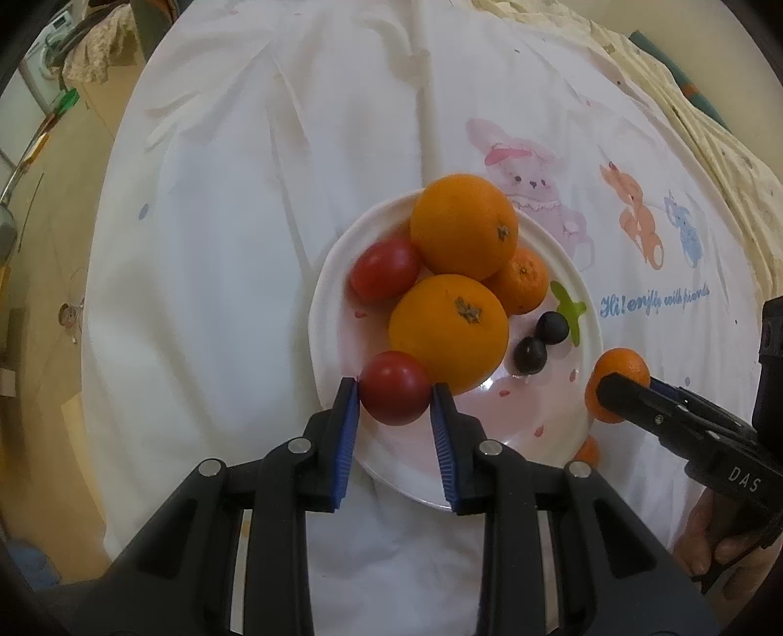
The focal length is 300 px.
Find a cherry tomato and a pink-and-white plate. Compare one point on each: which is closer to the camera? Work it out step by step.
Cherry tomato: pixel (395, 387), depth: about 10.8 cm
Pink-and-white plate: pixel (539, 416), depth: about 17.7 cm
Depths: 10.8 < 17.7
Closer: cherry tomato
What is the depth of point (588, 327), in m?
0.188
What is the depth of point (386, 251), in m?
0.151
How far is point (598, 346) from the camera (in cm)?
18.1
